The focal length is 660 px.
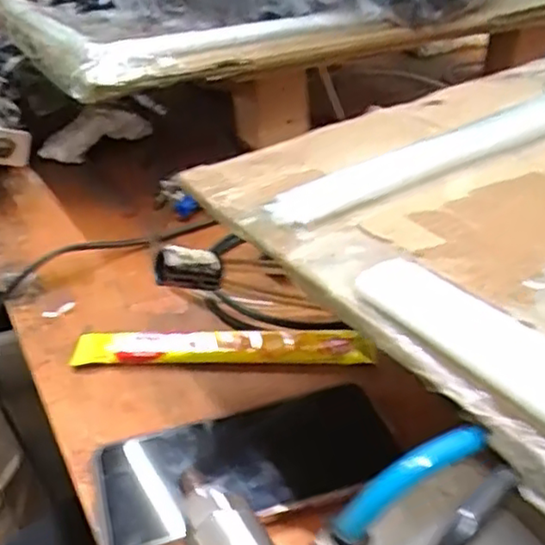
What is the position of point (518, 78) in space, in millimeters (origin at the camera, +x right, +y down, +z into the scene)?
(176, -139, 481)

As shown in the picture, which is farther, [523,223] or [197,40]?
[197,40]

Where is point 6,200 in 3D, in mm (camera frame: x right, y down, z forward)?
(-277, -75, 679)

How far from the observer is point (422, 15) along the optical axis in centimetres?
65.5

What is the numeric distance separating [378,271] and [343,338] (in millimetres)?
183

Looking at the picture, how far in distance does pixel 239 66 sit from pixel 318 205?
1.027ft

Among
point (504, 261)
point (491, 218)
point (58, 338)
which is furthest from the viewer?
point (58, 338)

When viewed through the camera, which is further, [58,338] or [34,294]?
[34,294]

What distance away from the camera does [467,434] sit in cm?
20.2

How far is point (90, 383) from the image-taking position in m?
0.43

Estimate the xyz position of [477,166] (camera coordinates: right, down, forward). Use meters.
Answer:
(0.108, -0.056, 0.352)

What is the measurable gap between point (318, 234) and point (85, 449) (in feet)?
0.60

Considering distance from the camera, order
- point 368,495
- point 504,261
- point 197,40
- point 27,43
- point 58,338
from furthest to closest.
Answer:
point 27,43, point 197,40, point 58,338, point 504,261, point 368,495

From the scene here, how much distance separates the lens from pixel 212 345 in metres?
0.43

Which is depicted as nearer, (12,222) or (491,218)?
(491,218)

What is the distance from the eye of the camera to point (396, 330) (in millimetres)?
238

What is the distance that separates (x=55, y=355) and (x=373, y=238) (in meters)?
0.26

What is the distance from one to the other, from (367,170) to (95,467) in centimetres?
21.8

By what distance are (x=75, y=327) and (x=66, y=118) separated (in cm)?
33.4

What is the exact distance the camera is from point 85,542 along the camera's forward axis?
0.57 metres

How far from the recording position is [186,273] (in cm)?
35.9

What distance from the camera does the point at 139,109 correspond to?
766 millimetres

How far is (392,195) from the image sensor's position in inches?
13.23
